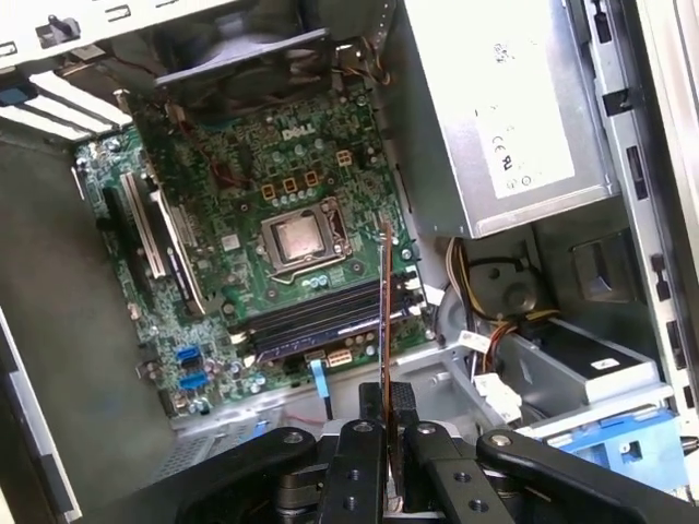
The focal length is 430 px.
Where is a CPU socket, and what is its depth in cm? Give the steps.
Location: (304, 239)
Endpoints: (267, 249), (344, 226)
Apparent size = sqrt((344 - 267)^2 + (249 - 226)^2) = 80 px
True size: about 6.7 cm
Depth = focal length * true size / apparent size = 430 * 6.7 / 80 = 36.0 cm
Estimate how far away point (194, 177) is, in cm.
35.7
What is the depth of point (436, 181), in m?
0.258
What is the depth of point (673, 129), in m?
0.202
